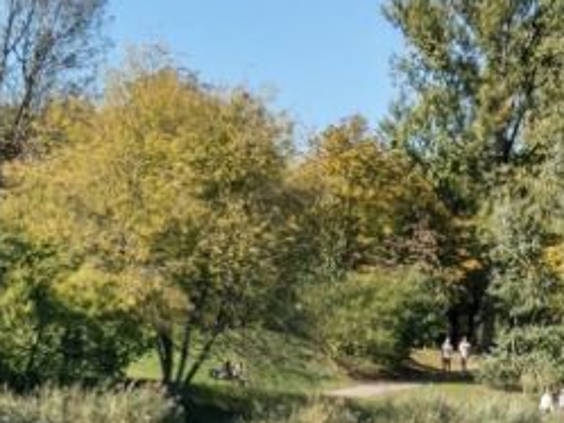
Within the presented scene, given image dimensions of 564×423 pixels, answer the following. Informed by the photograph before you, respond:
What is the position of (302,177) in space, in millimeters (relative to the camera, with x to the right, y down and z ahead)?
(579, -928, 41287)

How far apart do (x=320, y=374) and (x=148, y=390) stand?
8.51 metres

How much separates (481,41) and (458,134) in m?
4.11

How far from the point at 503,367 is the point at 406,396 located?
679 cm

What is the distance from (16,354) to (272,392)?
685cm

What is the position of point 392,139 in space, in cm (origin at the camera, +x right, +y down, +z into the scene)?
(484, -315, 6485)

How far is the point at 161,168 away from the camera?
125 ft

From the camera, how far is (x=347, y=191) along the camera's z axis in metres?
56.0

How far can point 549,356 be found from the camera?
144ft

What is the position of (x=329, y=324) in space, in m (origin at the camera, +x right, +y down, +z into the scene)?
(1.34, 3.18, 41.83)

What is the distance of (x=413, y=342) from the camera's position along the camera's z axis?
5385 centimetres

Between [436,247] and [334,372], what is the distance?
32.3 feet

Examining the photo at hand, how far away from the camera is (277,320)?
39291mm

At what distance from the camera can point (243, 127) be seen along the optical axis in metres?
39.5

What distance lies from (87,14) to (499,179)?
1802cm

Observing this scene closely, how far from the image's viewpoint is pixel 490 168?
2404 inches

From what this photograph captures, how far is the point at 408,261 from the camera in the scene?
55.7 m

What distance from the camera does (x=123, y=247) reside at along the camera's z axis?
3794 centimetres
